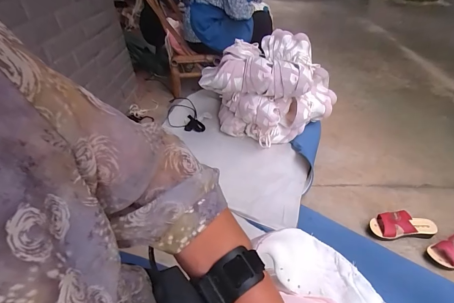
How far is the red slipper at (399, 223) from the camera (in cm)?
93.2
